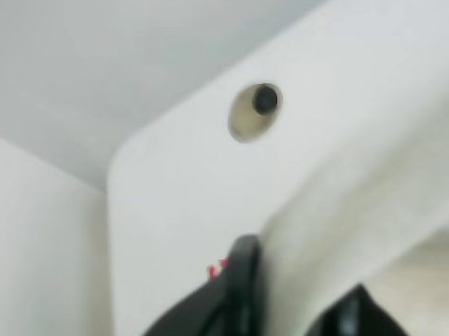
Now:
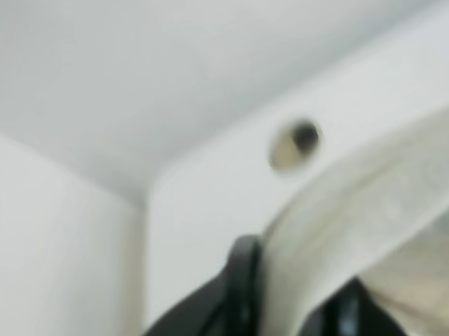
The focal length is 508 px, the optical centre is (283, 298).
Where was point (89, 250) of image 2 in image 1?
[52, 236]
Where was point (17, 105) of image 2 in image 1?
out of view
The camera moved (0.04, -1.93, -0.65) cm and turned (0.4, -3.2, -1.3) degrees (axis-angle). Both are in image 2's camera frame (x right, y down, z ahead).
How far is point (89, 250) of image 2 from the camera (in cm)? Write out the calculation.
In image 1: (52, 236)
Lens distortion: small
Without the rotation = (52, 236) rotated by (-0.4, 3.2, 1.3) degrees = (87, 236)
Shift in y = 236 − 250 = -14 px
Pixels from centre = 236 − 298 = -62 px
Depth = (focal length × move down − pixels from centre × move ahead) / shift = (508 × (-1.93) − (-62) × (-0.65)) / (-14) = (-980.44 − 40.3) / (-14) = -1020.74 / (-14) = 72.9 cm
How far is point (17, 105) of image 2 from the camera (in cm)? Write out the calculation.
In image 1: out of view, so can't triangulate
Depth ≈ 60.2 cm
